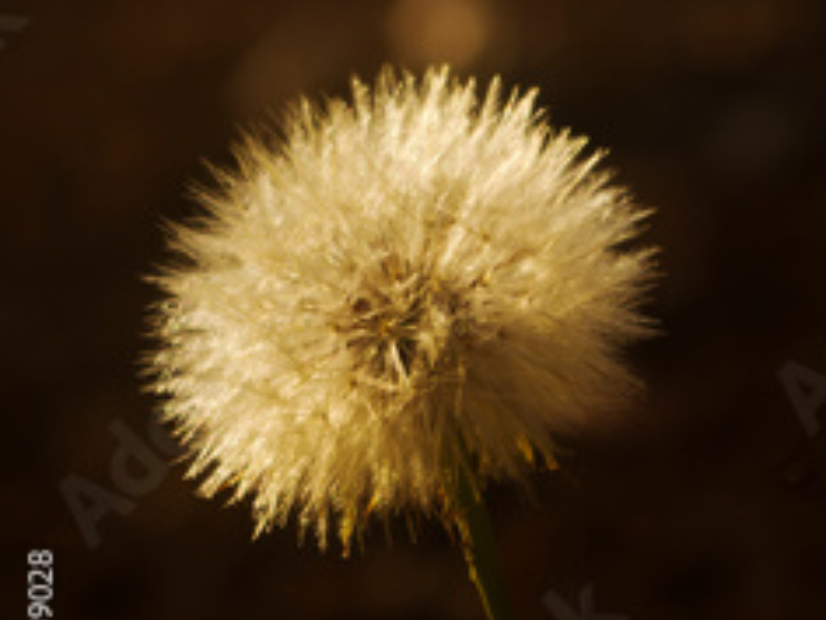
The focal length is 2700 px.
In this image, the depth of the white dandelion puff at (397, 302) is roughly 8.7 inches.
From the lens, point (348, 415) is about 8.5 inches away.
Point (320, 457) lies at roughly 8.5 inches from the camera.
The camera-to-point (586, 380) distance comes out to 8.7 inches.
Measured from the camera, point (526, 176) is 8.7 inches away.
